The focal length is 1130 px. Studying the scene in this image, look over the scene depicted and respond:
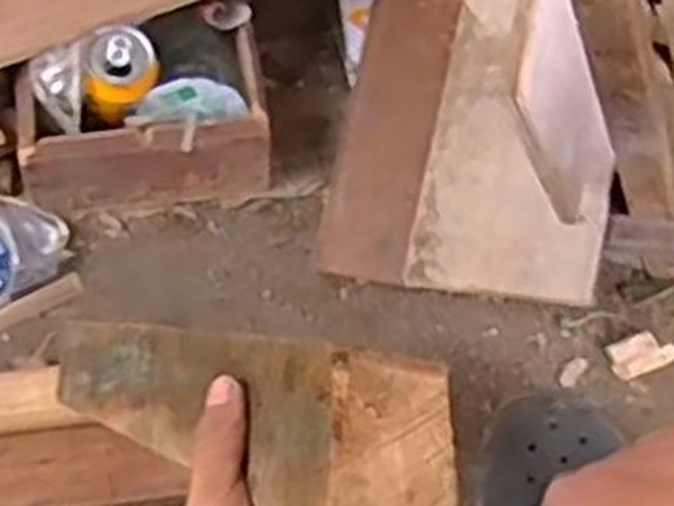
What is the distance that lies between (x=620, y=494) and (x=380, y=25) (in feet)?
2.33

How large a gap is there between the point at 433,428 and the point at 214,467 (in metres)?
0.09

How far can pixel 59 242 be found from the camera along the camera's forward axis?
3.075 feet

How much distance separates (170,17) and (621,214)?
383mm

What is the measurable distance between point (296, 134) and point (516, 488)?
0.37 meters

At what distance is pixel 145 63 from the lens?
0.88m

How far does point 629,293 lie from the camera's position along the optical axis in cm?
97.0

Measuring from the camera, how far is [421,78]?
94.8 centimetres

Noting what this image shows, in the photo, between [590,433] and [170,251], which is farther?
[170,251]

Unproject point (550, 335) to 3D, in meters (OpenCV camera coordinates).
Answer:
(0.173, 0.069, 0.939)

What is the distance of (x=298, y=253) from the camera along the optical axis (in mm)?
955

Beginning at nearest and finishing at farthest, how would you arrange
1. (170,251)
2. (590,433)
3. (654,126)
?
(654,126), (590,433), (170,251)

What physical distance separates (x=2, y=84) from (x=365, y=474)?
734mm

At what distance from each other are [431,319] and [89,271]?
0.950ft

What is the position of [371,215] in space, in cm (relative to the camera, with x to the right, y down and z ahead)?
(2.7, -3.0, 94.0)

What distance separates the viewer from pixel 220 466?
0.38 metres

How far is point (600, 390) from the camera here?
36.24 inches

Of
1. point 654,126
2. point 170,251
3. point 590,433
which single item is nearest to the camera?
point 654,126

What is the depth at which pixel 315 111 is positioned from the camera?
1030 millimetres

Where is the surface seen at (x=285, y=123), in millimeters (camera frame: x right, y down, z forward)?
(-48, -115, 1011)

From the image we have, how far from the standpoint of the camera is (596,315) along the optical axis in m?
0.96
